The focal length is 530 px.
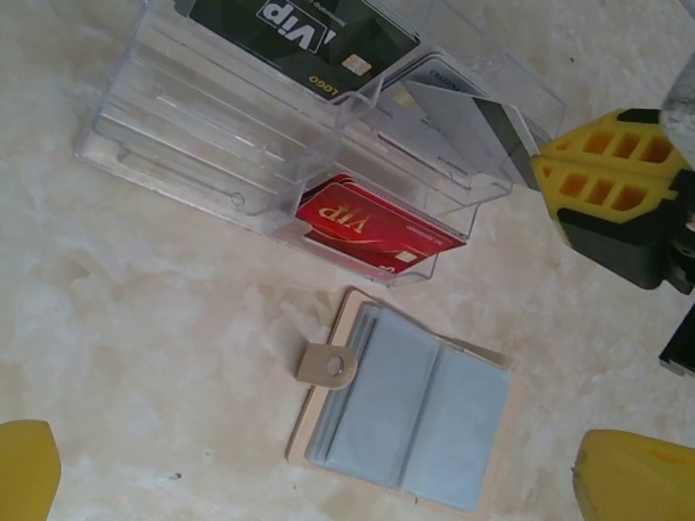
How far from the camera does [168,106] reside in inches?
9.77

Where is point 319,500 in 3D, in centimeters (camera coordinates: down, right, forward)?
(13.7, -1.6, 29.6)

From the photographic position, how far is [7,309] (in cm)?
20.6

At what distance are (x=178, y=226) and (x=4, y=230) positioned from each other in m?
0.074

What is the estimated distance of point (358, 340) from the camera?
30.5 cm

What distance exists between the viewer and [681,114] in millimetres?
124

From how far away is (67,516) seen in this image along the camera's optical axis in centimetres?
21.7

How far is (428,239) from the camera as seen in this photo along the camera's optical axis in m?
0.287

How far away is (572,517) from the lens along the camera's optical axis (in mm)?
446

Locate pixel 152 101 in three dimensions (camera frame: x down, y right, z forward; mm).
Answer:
(-76, -93, 244)

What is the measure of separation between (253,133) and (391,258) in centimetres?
10.4

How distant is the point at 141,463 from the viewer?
0.237 m

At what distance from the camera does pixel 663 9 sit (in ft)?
1.860

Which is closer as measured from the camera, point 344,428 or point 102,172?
point 102,172

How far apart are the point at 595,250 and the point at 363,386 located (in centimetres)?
15.0

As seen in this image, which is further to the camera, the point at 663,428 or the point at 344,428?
the point at 663,428

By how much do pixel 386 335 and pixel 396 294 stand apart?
33mm

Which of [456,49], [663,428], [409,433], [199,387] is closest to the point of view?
[199,387]

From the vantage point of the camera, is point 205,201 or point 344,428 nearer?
point 205,201

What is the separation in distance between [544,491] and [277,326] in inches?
11.12

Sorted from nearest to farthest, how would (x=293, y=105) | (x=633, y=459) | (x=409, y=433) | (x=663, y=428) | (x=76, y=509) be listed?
(x=633, y=459), (x=76, y=509), (x=293, y=105), (x=409, y=433), (x=663, y=428)

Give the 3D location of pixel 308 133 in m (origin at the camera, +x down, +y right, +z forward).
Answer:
(-0.071, -0.022, 0.293)

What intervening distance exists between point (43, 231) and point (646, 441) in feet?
0.732
